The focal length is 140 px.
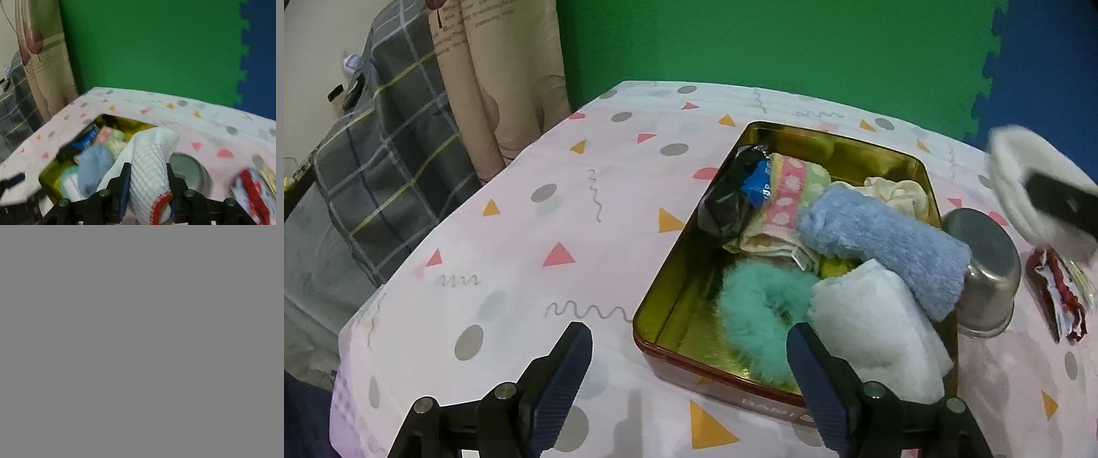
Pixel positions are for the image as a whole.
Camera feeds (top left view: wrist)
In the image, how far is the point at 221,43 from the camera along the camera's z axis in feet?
0.937

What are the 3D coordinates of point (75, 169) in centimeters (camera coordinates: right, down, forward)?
(-13.3, 11.2, 24.7)

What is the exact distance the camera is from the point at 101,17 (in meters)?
0.450

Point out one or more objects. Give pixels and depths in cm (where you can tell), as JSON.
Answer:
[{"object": "white mesh cloth", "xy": [149, 176]}, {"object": "tin", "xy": [48, 176], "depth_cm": 23.3}]

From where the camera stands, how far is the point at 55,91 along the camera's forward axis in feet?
1.842

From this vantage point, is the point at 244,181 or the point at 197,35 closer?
the point at 244,181

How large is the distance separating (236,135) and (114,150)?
0.281 meters

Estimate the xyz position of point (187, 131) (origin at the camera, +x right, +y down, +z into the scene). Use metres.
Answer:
(0.119, 0.042, 0.310)

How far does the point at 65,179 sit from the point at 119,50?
474 millimetres

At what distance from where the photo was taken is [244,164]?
0.655 feet

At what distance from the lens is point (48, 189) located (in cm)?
15.9

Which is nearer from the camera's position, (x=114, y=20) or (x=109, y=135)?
(x=109, y=135)

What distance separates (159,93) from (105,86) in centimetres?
29.3

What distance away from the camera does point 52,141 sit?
378 millimetres

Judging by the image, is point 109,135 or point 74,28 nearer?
point 109,135

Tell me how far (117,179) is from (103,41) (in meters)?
0.570

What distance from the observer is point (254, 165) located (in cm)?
18.8

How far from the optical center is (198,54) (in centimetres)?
34.4
